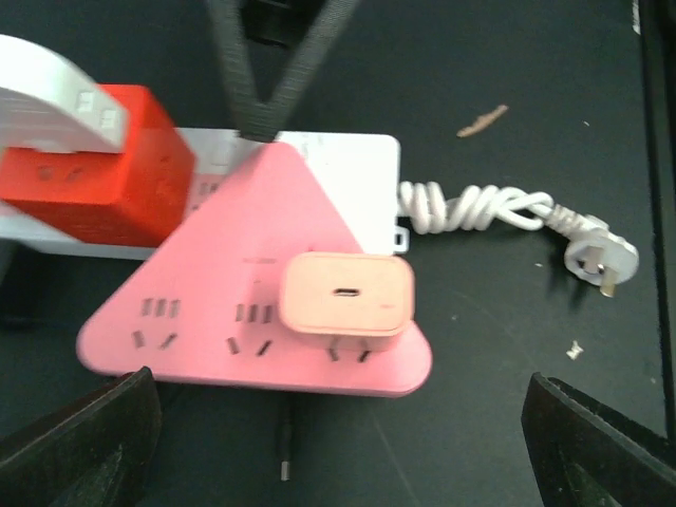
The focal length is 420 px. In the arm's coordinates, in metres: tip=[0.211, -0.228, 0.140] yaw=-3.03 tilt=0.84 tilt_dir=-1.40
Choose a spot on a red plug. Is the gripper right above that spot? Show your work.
Red plug: pixel (125, 198)
Where the gripper would land: (360, 414)
Error right in the image ≈ -0.093 m
Error up in the image ≈ 0.080 m
Image right, in the arm's axes = (cos(yaw), sin(yaw)) = (cos(-3.03), sin(-3.03)) = (-0.994, -0.111)
Image up, in the arm's axes = (-sin(yaw), cos(yaw)) = (0.111, -0.994)
Move = error right × image right + error up × image up = -0.093 × (-0.994, -0.111) + 0.080 × (0.111, -0.994) = (0.101, -0.069) m
Target = tip + move = (0.211, -0.228) + (0.101, -0.069) = (0.312, -0.297) m
Distance to move = √(0.101² + (-0.069)²) = 0.122 m
Lined up (within 0.02 m)? 0.122 ≥ 0.02, so no
